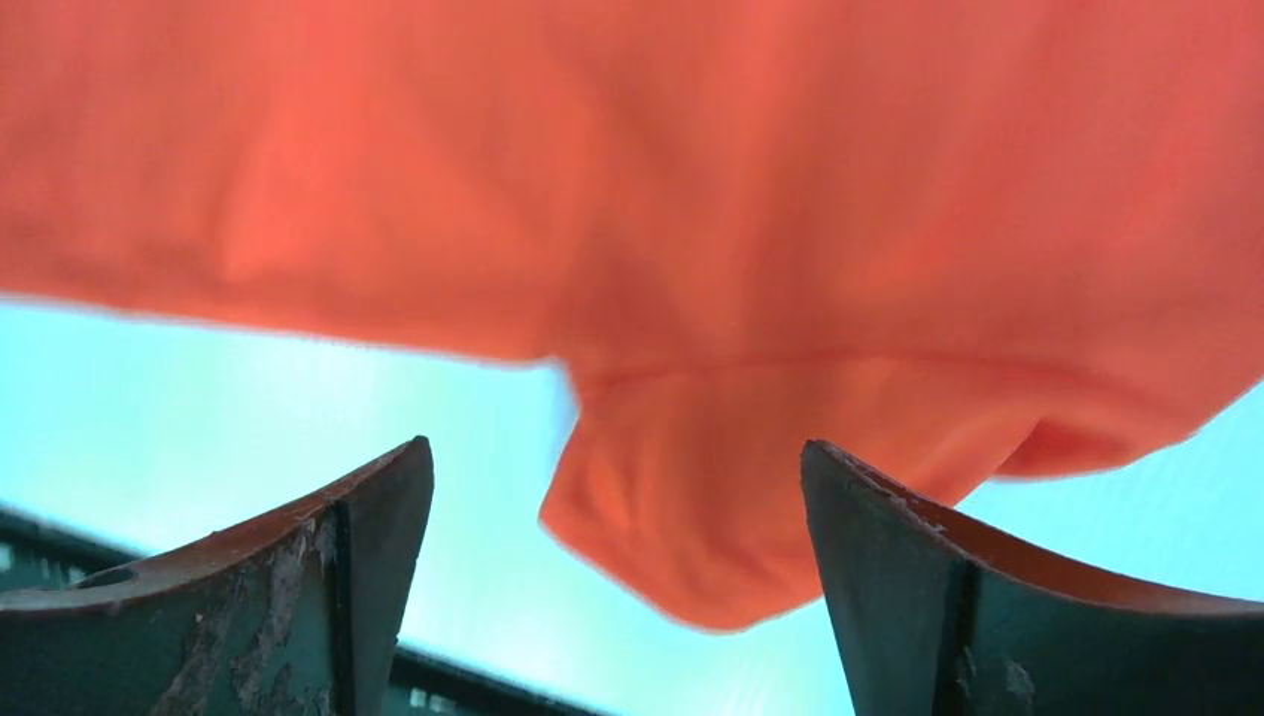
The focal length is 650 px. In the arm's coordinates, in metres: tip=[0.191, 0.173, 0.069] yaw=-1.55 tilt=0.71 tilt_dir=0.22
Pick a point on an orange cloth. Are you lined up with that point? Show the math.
Orange cloth: pixel (871, 224)
Going straight down, the gripper lands at: (648, 396)
Gap right in the image ≈ 0.063 m
Gap up in the image ≈ 0.053 m
Image right, in the arm's axes = (cos(yaw), sin(yaw)) = (cos(-1.55), sin(-1.55)) = (0.021, -1.000)
Image up, in the arm's axes = (-sin(yaw), cos(yaw)) = (1.000, 0.021)
Move = gap right * image right + gap up * image up = 0.063 * (0.021, -1.000) + 0.053 * (1.000, 0.021) = (0.054, -0.062) m
New position = tip + move = (0.191, 0.173) + (0.054, -0.062) = (0.245, 0.111) m
Length of the move = sqrt(0.054^2 + (-0.062)^2) = 0.082 m
Lined up (within 0.02 m)? 0.082 >= 0.02, so no
